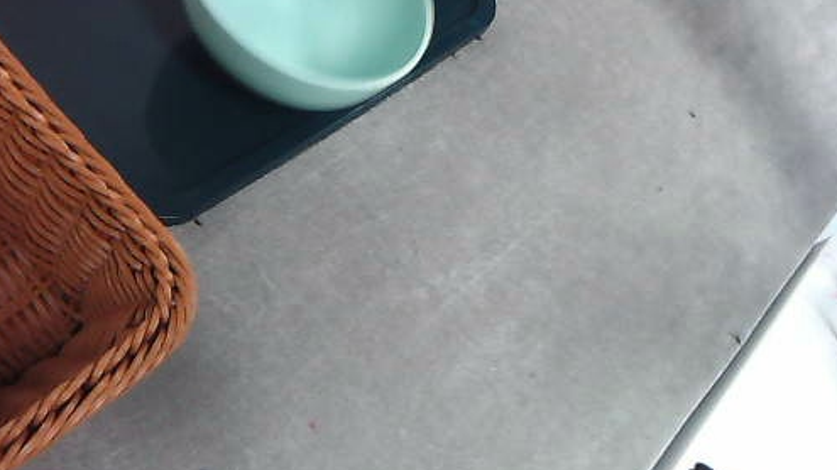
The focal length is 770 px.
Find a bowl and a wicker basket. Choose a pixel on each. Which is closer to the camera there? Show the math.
Bowl: pixel (317, 17), depth ≈ 41.4 cm
Wicker basket: pixel (73, 286), depth ≈ 32.0 cm
Comparison: 32.0 < 41.4
Answer: wicker basket
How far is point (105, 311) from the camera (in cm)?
30.8
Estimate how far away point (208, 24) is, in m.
0.338
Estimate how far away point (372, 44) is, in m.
0.399
